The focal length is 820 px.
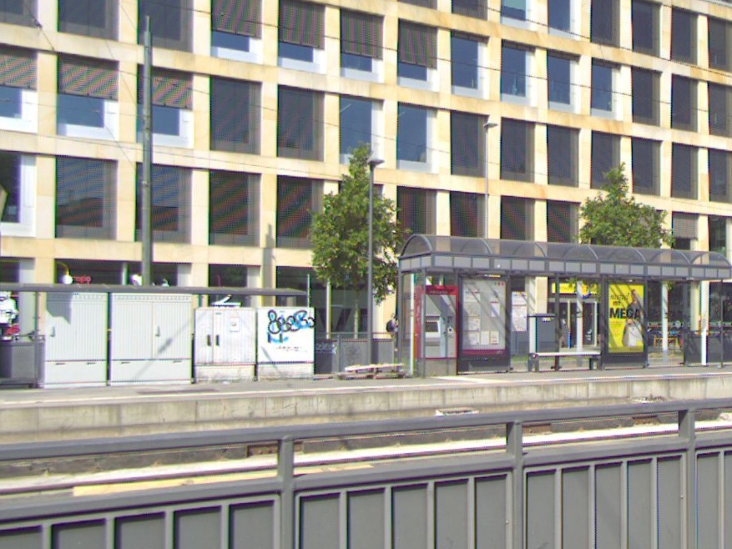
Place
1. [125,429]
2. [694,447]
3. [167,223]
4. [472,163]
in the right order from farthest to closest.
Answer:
[472,163]
[167,223]
[125,429]
[694,447]

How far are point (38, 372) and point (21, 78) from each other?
20.4 metres

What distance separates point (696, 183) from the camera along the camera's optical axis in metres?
44.4

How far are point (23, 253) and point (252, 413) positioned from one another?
23.1 m

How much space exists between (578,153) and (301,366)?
28.2 metres

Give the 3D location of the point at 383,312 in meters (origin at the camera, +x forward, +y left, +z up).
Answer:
(37.58, -0.86, -1.65)

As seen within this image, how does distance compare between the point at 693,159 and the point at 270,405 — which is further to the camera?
the point at 693,159

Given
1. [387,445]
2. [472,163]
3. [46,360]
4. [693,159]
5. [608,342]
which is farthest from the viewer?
[693,159]

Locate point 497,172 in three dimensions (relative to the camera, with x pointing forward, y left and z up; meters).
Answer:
(40.20, -6.44, 4.86)

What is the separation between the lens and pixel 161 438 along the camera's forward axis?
455 inches

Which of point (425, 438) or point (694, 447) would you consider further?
point (425, 438)

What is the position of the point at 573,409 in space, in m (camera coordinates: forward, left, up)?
(13.95, -3.61, -2.27)

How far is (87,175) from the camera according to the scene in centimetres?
3398

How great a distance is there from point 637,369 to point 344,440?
8763 mm

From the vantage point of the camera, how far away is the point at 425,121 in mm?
39069

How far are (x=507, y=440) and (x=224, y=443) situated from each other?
3.44 metres

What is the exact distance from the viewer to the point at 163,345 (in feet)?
55.1

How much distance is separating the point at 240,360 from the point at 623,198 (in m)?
22.5

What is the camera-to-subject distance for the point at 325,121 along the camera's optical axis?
122ft

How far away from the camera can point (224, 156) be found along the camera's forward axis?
1397 inches

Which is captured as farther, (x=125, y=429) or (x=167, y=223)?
(x=167, y=223)

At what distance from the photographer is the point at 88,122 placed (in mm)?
34202

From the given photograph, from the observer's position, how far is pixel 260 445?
10667 millimetres
